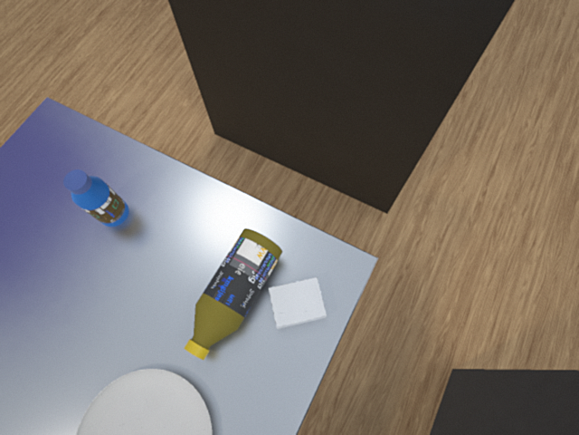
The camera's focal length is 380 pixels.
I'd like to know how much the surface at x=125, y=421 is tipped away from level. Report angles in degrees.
0 deg
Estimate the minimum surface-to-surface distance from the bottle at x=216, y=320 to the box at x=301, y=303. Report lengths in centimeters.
0.8 cm
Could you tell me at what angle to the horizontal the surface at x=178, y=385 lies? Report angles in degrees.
27 deg
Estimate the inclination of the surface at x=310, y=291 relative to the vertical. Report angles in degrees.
90 deg
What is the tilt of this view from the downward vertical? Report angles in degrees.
21 deg
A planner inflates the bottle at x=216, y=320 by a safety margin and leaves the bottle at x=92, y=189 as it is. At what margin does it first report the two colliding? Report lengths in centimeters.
18.0 cm
